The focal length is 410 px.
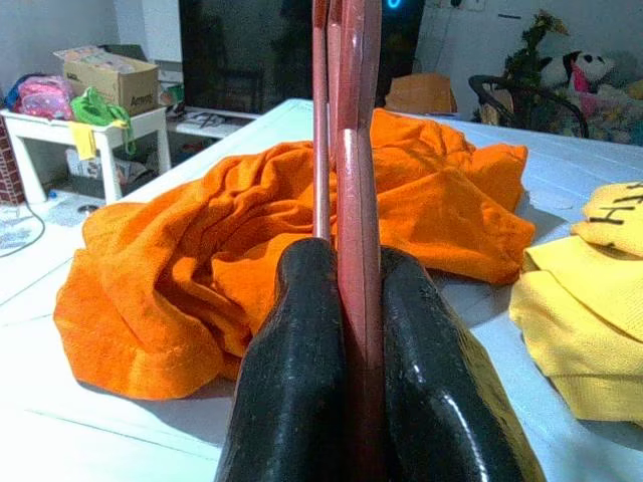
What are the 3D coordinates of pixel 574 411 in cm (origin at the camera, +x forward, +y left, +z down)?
(19.1, -11.6, 8.1)

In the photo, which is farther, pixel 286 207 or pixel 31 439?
pixel 286 207

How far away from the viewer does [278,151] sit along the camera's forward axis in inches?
10.37

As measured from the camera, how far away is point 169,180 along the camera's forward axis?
1.271 ft

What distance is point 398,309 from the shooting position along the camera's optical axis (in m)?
0.07

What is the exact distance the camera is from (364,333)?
67 millimetres

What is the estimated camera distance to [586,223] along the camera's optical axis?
245mm

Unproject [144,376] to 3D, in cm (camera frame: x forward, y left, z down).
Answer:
(16.1, 7.2, 5.4)

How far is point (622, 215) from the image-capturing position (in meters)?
0.23

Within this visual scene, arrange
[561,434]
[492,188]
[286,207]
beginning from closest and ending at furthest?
1. [561,434]
2. [286,207]
3. [492,188]

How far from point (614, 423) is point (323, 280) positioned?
198mm

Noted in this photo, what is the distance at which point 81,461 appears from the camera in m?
0.14

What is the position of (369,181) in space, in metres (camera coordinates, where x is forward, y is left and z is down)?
(0.083, -0.009, -0.012)

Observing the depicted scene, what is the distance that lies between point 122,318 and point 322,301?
0.489 ft

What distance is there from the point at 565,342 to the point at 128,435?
0.20m

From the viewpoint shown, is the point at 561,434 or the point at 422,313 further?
the point at 561,434

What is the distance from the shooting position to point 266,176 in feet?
0.79

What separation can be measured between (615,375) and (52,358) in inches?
9.77

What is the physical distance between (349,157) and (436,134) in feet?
0.88

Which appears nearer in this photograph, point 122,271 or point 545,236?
point 122,271

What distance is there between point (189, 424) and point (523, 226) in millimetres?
249

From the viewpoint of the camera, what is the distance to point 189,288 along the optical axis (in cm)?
16.2

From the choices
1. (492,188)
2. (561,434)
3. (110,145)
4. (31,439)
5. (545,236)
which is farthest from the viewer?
(110,145)
